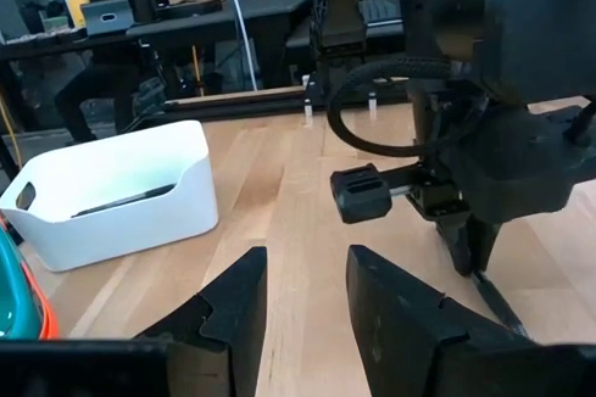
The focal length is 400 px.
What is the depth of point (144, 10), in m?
1.110
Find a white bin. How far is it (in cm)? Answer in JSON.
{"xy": [83, 175], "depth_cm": 47.1}
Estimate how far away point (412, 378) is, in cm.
6.7
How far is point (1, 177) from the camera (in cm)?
300.3
